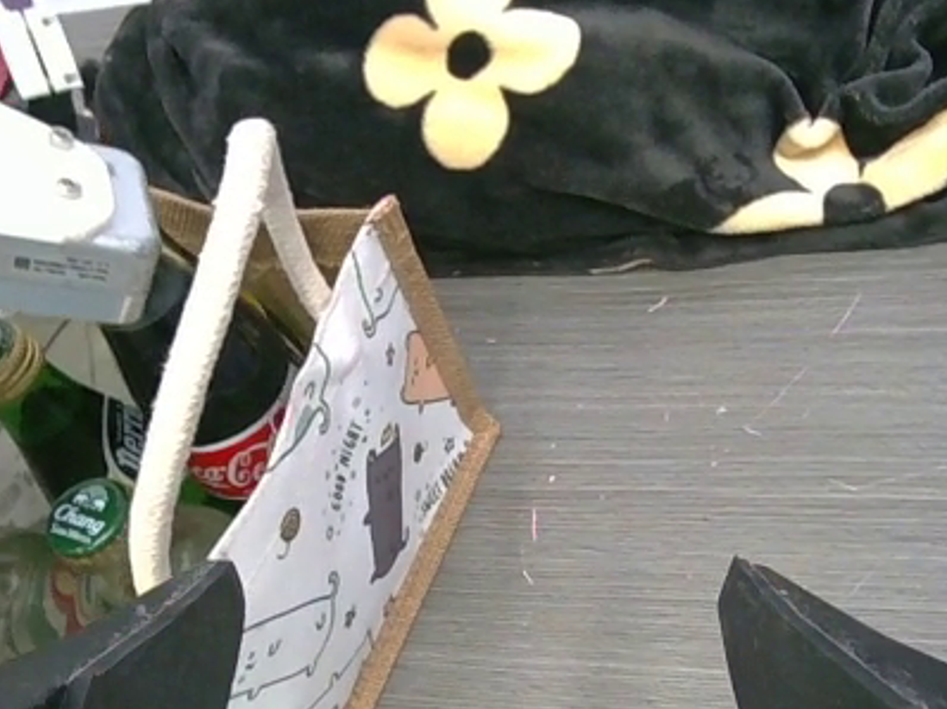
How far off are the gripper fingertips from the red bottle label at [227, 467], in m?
0.194m
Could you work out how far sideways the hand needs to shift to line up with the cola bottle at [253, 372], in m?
left 0.077m
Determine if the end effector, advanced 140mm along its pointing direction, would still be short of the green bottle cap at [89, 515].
no
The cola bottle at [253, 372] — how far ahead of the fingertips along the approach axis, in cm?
14.3cm
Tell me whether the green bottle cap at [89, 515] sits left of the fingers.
yes
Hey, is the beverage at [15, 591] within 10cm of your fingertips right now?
no
